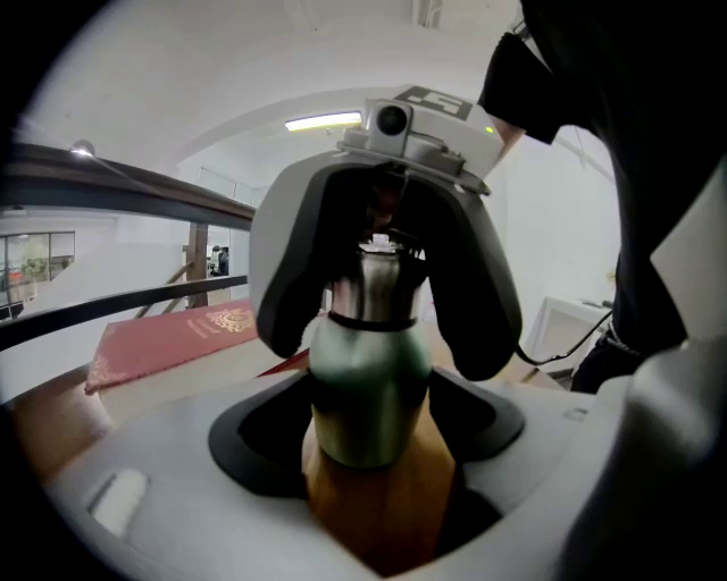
Question: how far away is point [372, 393] from the camera in this shot
In m, please. Tell me briefly.
Answer: 0.065m from the camera.

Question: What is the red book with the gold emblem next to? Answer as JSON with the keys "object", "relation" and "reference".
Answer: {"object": "red book with gold emblem", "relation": "next to", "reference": "green and silver bottle"}

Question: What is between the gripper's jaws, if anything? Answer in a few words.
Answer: A green and silver metal bottle

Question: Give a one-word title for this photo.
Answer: Gripper

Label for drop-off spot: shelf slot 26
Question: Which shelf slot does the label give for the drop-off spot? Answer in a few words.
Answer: Shelf slot 26

Question: Tell me how far into the scene the travel cup seen at [369, 387] sits, measured from the camera. In m, please. Answer in a sentence.
Answer: It's 0.065m away.

